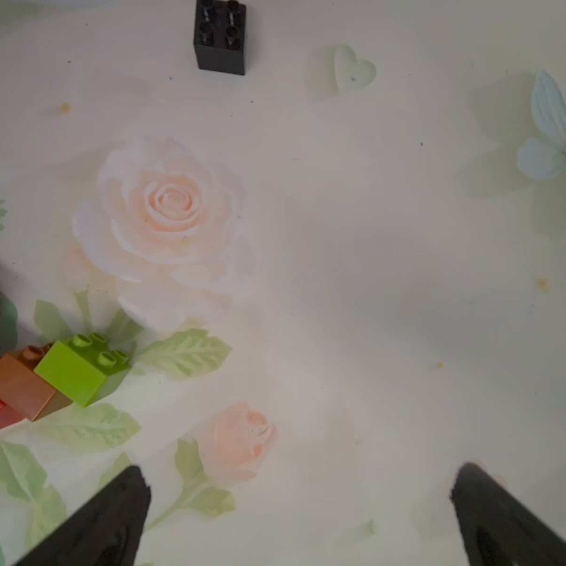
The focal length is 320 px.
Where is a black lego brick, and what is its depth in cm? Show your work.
Position in the image: (220, 38)
Edges: (193, 37), (244, 38)
Span in pixels = sqrt((244 - 193)^2 + (38 - 37)^2) = 51 px
Actual span ≈ 3.2 cm
Distance from the camera = focal length * actual span / span in pixels = 320 * 3.2 / 51 = 20.1 cm
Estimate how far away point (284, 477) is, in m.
0.21
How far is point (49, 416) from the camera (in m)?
0.19
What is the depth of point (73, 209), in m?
0.20
